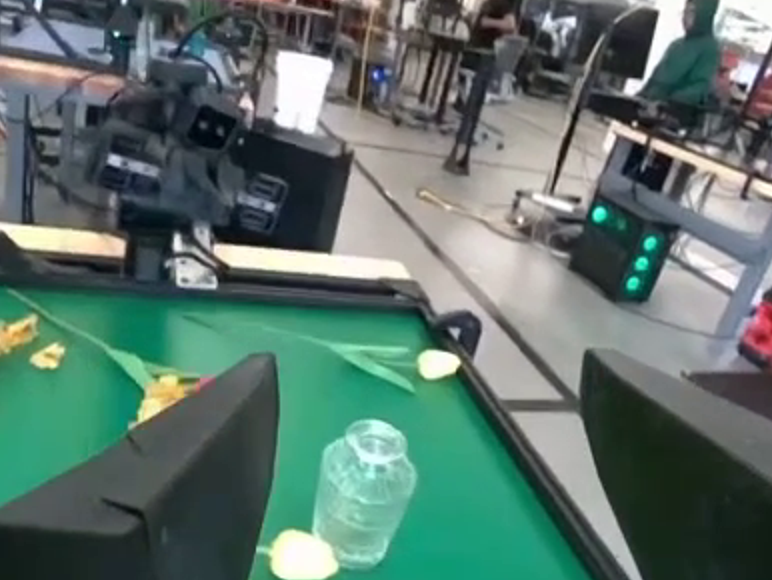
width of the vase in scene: 70 mm
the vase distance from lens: 467 mm
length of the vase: 110 mm
